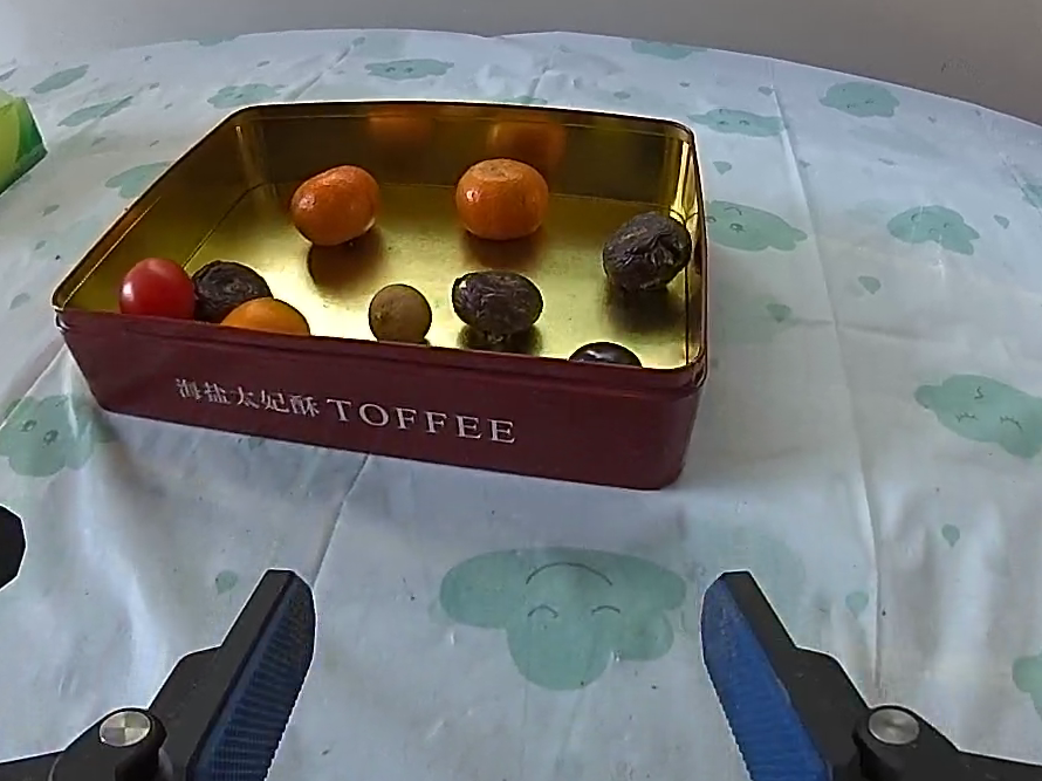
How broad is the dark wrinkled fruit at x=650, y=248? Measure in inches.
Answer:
roughly 1.4 in
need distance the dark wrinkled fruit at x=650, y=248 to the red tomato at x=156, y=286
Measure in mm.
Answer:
I get 192 mm.
